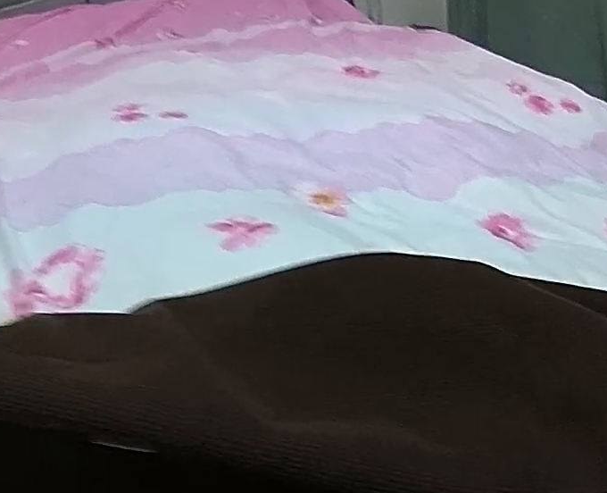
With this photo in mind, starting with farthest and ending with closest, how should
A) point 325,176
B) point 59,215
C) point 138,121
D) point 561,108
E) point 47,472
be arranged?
1. point 561,108
2. point 138,121
3. point 325,176
4. point 59,215
5. point 47,472

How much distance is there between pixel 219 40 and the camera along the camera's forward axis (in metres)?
1.160

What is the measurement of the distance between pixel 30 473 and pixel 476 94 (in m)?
0.751

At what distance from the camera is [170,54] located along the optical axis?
0.948 m

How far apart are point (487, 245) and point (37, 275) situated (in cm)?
37.1

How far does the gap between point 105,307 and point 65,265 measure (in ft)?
0.223

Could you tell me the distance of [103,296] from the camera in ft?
1.189

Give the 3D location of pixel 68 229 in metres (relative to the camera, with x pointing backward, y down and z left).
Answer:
(-0.433, -0.018, 0.196)

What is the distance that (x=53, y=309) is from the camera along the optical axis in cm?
35.1

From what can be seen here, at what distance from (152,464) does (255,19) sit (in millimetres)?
1316

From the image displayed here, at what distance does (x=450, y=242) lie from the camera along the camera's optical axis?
0.456 meters

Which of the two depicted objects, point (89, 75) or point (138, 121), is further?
point (89, 75)

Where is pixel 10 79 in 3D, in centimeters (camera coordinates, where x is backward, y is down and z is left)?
(-100.2, -38.1, 58.7)

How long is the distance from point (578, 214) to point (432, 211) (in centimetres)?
16.6

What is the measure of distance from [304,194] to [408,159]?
144 millimetres

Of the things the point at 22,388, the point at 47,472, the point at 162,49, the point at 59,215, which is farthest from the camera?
the point at 162,49

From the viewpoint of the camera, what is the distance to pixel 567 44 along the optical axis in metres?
1.703

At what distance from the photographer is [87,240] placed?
0.417 m

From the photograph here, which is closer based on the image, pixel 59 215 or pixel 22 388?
pixel 22 388

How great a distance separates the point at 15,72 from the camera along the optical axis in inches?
41.00

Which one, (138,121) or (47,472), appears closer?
(47,472)

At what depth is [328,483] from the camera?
0.583 feet

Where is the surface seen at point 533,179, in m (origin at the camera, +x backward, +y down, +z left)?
(-0.574, -0.083, -0.259)
